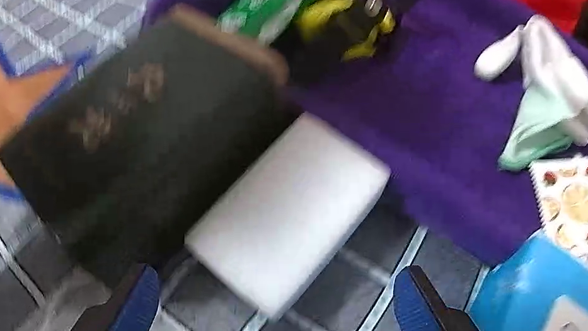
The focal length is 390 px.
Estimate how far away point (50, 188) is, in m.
0.13
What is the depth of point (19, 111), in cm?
22.7
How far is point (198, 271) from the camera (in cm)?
17.8
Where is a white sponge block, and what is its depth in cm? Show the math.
Location: (266, 239)
Endpoints: (226, 285), (349, 140)
Size in pixels = √((349 − 226)² + (285 − 140)²) = 190 px
Real size ≈ 8.1 cm
Distance from the camera = focal length × real size / size in pixels = 390 × 8.1 / 190 = 16.6 cm
